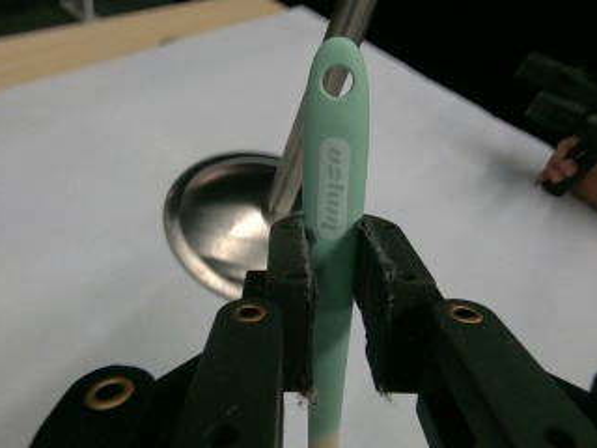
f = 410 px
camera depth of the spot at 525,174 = 467 mm
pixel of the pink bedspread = can't see any pink bedspread
